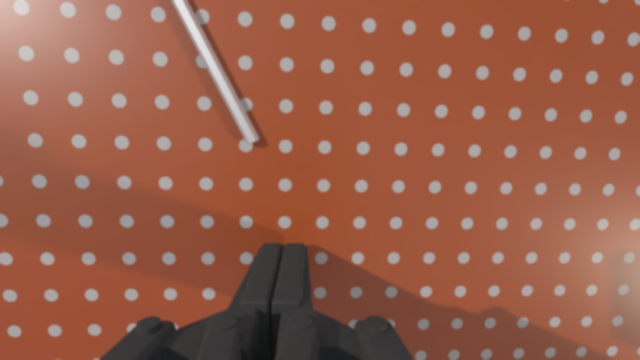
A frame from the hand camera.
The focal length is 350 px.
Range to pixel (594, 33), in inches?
4.7in
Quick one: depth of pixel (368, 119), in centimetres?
11.9cm
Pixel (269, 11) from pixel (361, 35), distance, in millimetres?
30mm
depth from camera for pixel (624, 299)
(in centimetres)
13.8cm
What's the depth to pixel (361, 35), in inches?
4.5in
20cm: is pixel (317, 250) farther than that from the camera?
nope
